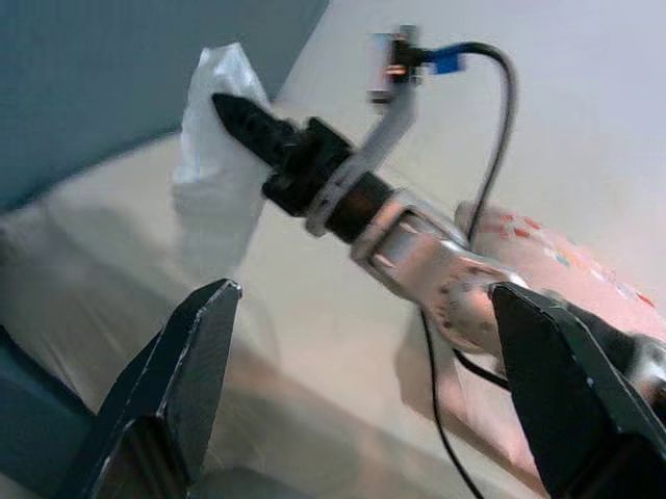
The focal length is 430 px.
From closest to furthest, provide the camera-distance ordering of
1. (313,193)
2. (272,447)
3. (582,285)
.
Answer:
(313,193) < (272,447) < (582,285)

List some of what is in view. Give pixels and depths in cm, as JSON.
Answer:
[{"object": "pink patterned cloth", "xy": [541, 256], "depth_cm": 64.1}]

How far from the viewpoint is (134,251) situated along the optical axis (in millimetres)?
417

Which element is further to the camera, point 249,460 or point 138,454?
point 249,460

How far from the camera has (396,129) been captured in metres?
0.253

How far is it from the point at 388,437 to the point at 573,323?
0.338m

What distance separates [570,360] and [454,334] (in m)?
0.168

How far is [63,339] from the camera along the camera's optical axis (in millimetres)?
370

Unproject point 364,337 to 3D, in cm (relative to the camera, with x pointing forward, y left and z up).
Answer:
(47.8, -3.2, -10.0)

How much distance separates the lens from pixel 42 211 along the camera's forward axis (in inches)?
15.42

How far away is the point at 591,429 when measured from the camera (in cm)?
7.0

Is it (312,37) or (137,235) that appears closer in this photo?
(137,235)

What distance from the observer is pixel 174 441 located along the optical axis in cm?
6.8

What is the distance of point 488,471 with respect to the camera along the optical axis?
1.245 feet

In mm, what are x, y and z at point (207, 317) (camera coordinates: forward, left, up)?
(81, 25, -13)

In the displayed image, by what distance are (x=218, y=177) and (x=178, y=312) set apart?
213mm

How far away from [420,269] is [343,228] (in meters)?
0.051

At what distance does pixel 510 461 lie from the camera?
38.7 cm
